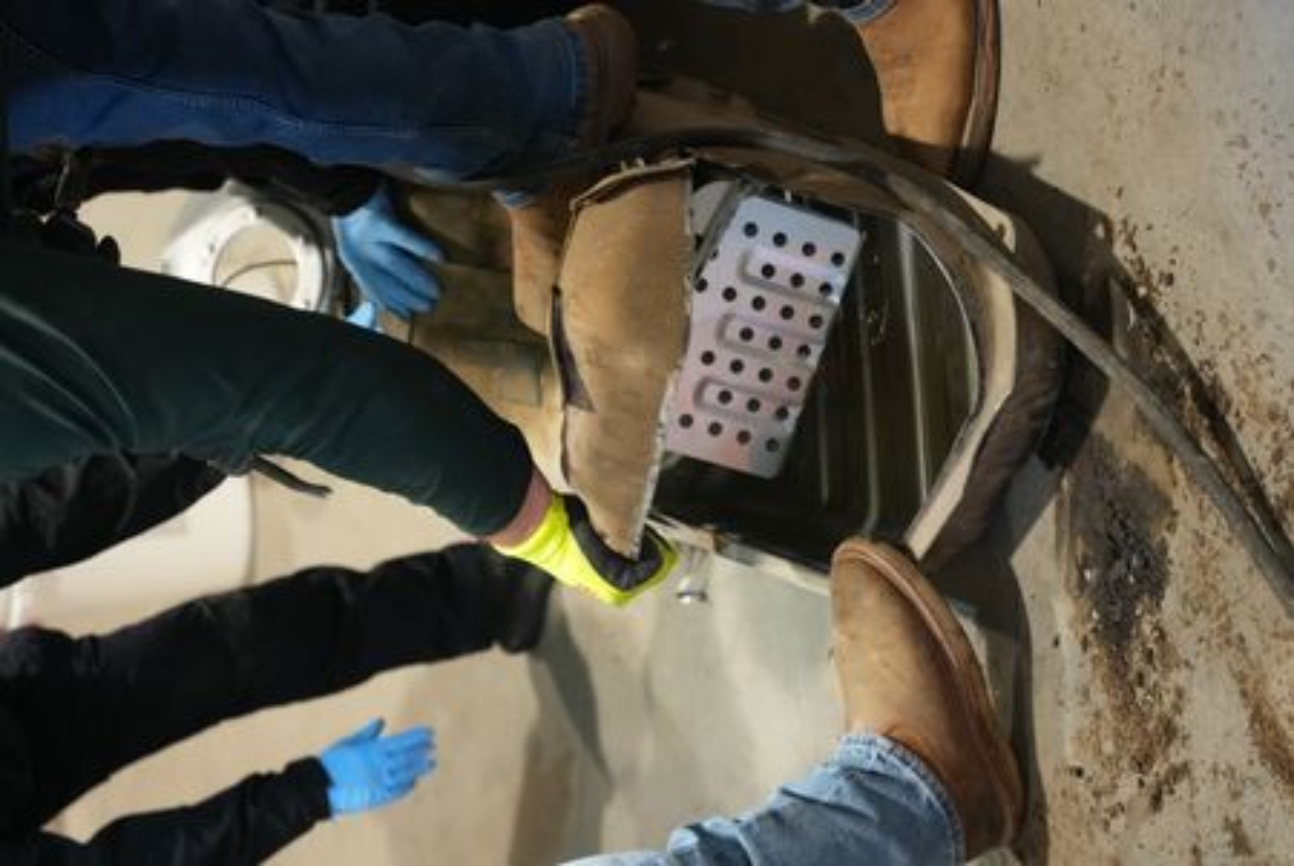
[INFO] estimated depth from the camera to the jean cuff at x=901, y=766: 1.9 meters
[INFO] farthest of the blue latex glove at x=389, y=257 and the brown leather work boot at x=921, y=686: The blue latex glove
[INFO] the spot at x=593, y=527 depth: 2.0 meters
